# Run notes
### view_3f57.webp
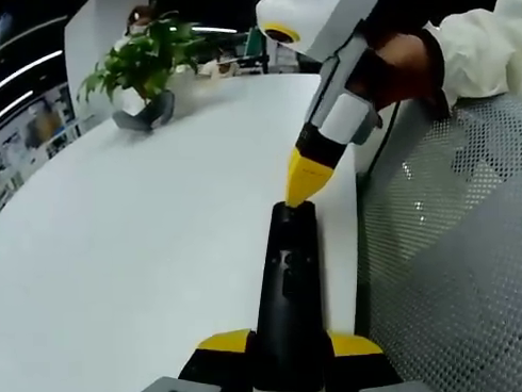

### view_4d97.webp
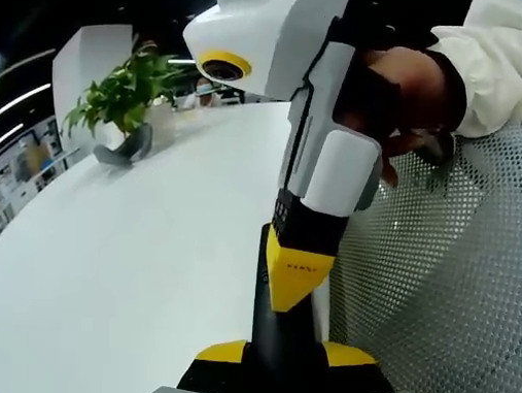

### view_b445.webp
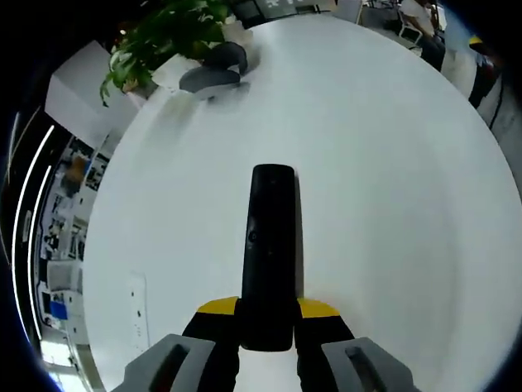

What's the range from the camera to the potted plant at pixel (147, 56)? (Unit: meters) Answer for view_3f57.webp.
0.445
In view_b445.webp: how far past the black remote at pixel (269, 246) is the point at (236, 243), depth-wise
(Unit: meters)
0.040
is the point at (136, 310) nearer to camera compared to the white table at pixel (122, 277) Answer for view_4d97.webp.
Yes.
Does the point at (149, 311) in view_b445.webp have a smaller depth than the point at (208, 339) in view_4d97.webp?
No.
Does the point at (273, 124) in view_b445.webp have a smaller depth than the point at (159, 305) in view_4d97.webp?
No.
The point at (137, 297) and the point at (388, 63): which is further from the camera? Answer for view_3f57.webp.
point at (137, 297)
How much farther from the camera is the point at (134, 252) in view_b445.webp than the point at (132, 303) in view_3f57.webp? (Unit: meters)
0.084
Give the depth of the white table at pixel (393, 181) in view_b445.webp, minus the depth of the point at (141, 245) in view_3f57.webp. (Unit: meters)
-0.065
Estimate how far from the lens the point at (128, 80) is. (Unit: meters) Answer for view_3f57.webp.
0.476
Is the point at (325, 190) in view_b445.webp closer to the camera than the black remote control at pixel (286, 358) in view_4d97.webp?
No.
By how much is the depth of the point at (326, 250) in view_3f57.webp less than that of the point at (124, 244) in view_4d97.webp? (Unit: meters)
0.053
